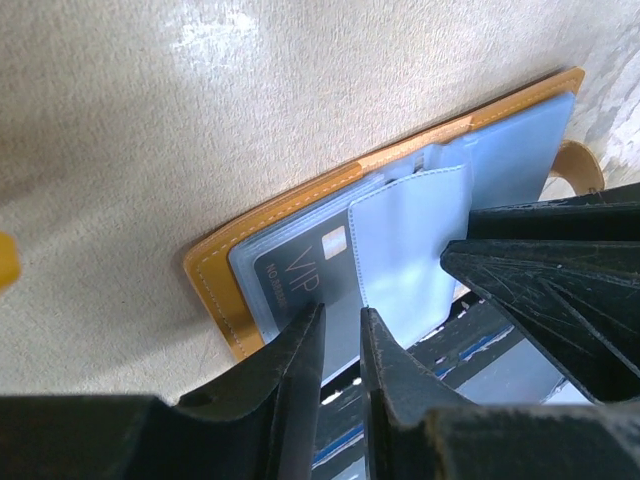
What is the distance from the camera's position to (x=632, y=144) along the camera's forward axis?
24.5 cm

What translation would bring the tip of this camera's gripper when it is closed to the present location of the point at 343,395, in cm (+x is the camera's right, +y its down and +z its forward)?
(0.6, 5.8, 8.1)

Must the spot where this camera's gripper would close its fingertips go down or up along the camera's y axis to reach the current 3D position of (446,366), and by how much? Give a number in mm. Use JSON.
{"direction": "down", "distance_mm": 62}

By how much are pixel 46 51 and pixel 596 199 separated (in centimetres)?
15.6

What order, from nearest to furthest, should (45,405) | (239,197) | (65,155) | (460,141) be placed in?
(45,405) → (65,155) → (239,197) → (460,141)

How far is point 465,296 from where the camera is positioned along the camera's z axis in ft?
0.804

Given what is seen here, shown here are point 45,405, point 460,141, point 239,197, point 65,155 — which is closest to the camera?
point 45,405

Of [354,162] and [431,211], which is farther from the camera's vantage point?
[431,211]

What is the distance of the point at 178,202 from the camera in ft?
0.353

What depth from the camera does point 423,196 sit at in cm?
14.5

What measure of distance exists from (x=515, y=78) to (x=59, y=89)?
0.136 meters

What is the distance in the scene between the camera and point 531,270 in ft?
0.455

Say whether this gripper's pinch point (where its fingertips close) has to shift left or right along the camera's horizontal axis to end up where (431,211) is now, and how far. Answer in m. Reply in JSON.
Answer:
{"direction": "right", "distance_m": 0.033}

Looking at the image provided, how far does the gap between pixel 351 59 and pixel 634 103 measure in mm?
191

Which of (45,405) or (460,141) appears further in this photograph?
(460,141)

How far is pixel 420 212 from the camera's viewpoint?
0.488 feet

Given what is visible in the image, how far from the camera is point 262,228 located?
122mm

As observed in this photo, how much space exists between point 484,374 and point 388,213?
0.274m

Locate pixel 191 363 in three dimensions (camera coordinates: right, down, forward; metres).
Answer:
(-0.043, 0.042, 0.149)

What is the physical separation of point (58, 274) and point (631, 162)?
31.5 centimetres

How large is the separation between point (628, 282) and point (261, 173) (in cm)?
10.8

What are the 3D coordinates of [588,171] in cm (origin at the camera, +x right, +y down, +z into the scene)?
(13.3, -3.4, 19.9)

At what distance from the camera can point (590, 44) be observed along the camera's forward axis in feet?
0.515

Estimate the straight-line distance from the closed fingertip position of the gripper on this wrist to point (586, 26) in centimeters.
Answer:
13.8

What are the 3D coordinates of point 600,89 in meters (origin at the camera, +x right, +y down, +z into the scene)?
(0.127, -0.068, 0.182)

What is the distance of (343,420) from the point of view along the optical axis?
0.247 metres

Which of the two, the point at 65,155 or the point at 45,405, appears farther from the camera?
the point at 65,155
